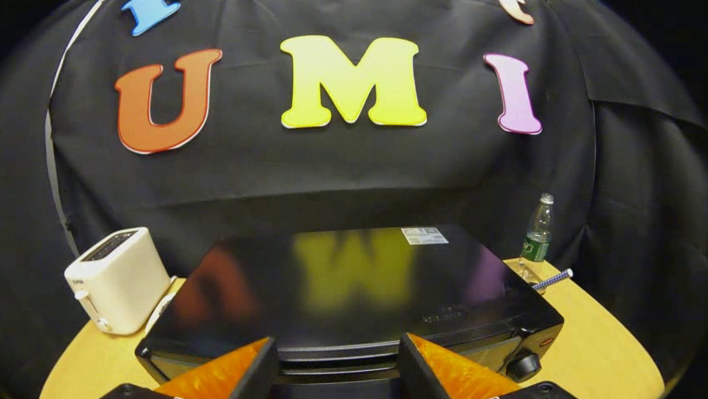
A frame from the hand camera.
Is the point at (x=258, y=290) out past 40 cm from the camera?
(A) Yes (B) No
(B) No
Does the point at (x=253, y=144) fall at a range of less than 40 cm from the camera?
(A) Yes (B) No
(B) No
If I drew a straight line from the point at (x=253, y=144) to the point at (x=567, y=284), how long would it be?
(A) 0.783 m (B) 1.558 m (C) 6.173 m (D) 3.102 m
(A) 0.783 m
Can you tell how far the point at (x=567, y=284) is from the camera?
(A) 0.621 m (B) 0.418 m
(B) 0.418 m
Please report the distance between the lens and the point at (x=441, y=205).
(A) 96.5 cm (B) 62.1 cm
(B) 62.1 cm
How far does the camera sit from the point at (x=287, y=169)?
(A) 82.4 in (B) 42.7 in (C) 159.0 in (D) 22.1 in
(D) 22.1 in
